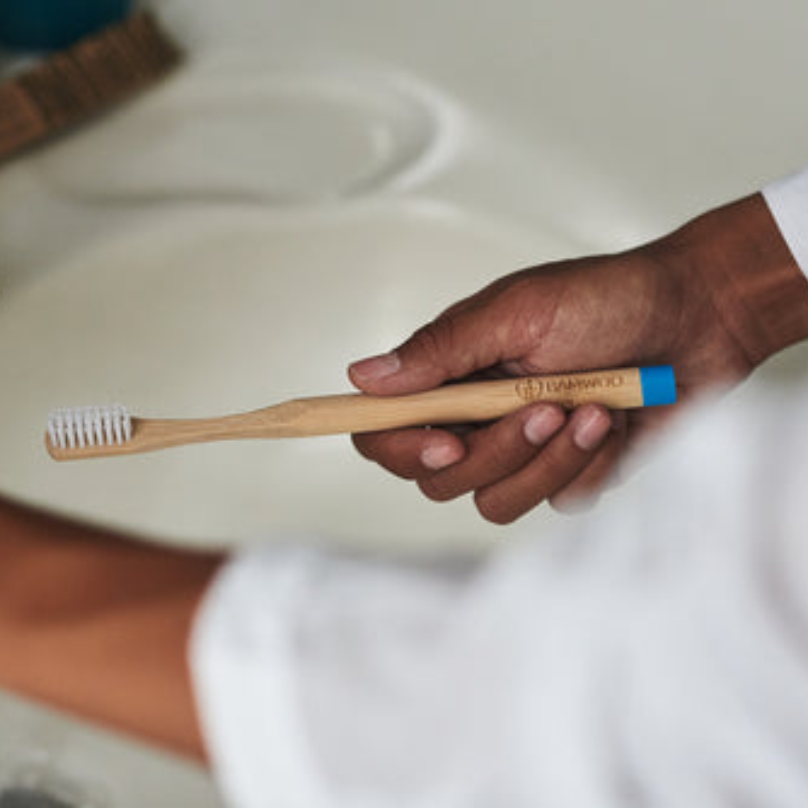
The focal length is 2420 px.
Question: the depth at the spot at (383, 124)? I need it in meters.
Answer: 0.925 meters

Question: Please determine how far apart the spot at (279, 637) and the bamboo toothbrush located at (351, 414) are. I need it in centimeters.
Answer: 19.9 centimeters

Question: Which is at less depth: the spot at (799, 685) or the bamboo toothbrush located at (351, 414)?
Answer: The spot at (799, 685)

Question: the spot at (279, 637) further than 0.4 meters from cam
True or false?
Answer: True

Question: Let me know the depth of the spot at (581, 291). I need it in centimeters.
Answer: 75.8 centimeters

